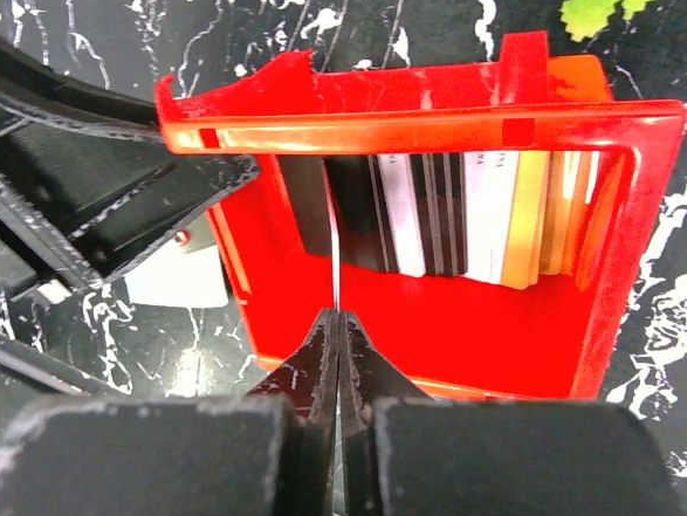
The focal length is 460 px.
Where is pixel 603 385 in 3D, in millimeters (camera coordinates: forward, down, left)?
(232, 65, -133)

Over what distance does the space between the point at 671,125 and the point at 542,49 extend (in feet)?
0.187

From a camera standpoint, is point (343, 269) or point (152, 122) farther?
point (343, 269)

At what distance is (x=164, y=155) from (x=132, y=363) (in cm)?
23.4

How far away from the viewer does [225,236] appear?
22.0 centimetres

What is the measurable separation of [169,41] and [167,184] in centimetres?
12.8

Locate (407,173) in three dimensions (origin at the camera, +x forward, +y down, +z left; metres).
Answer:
(0.198, -0.036, -0.028)

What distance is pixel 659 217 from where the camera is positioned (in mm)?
202

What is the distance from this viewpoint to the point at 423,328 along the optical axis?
0.678ft

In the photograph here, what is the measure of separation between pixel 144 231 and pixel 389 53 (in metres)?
0.141

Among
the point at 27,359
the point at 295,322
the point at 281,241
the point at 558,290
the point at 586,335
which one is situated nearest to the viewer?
the point at 586,335

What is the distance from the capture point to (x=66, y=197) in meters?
0.168

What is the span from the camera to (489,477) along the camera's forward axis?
31mm

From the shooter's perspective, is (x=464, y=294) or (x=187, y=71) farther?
(x=187, y=71)

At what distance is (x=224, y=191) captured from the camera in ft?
0.641

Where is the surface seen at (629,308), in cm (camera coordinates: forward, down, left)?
(21.7, 2.4, -13.7)

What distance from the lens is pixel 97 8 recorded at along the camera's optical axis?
27.4 cm

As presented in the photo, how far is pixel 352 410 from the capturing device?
7.2 centimetres

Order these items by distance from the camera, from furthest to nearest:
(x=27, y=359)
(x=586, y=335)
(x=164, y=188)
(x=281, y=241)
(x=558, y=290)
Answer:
(x=27, y=359)
(x=281, y=241)
(x=558, y=290)
(x=164, y=188)
(x=586, y=335)

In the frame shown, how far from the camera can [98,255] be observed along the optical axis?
0.582 feet

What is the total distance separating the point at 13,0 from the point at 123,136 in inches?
8.78

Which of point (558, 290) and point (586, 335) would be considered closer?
point (586, 335)

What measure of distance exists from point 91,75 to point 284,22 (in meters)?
0.140
